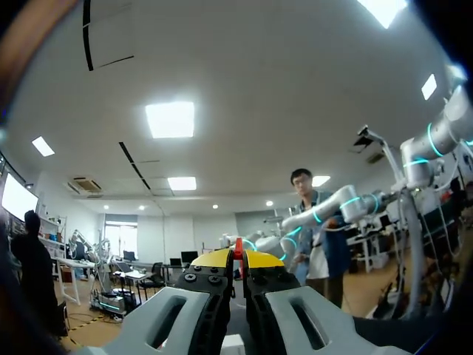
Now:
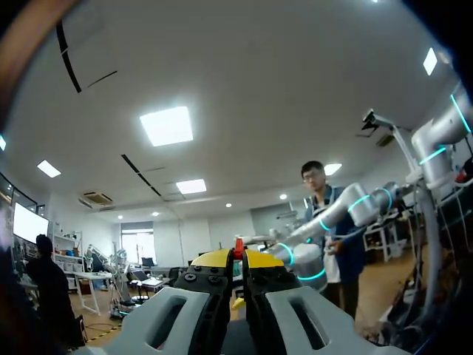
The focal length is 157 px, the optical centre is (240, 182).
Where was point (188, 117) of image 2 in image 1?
[193, 113]
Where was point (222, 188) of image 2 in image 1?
[211, 188]
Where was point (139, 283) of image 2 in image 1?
[122, 275]
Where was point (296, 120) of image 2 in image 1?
[293, 130]
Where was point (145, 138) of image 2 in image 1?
[146, 129]
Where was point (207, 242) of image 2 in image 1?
[190, 241]
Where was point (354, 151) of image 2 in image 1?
[343, 166]
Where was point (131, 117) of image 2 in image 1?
[137, 106]
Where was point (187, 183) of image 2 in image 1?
[178, 180]
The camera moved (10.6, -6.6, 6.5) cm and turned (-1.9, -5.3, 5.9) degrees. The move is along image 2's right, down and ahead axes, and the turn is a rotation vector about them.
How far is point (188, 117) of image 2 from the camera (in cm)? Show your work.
Same point in image 1: (193, 113)
Lens distortion: too large to triangulate
Estimated depth ≈ 163.6 cm
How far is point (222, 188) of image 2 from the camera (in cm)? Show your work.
Same point in image 1: (211, 188)
Lens distortion: small
With the camera's turn undone = (211, 188) rotated by (1.9, 5.3, -5.9) degrees = (226, 185)
Shift in x = 226 - 222 = 4 px, too small to triangulate
Estimated depth ≈ 382.5 cm
